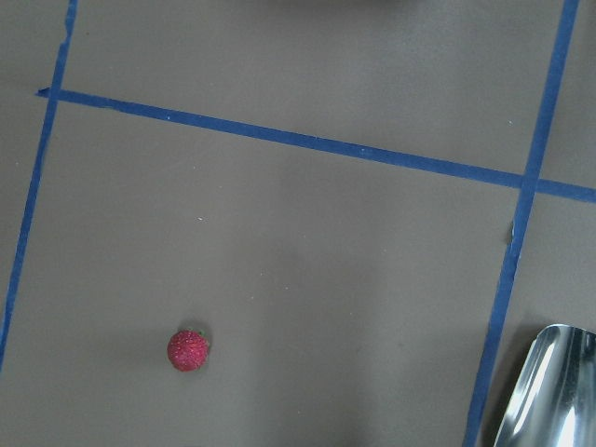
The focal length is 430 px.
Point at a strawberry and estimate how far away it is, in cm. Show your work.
Location: (187, 346)
Edge pixels: (168, 343), (205, 358)
Size in pixels = √((205 - 168)² + (358 - 343)²) = 40 px
True size ≈ 3.2 cm
Depth = focal length × true size / size in pixels = 430 × 3.2 / 40 = 34.4 cm
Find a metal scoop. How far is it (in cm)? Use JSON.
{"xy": [551, 410], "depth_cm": 30.3}
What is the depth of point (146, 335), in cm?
36.8
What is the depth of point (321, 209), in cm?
34.4
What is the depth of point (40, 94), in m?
0.39
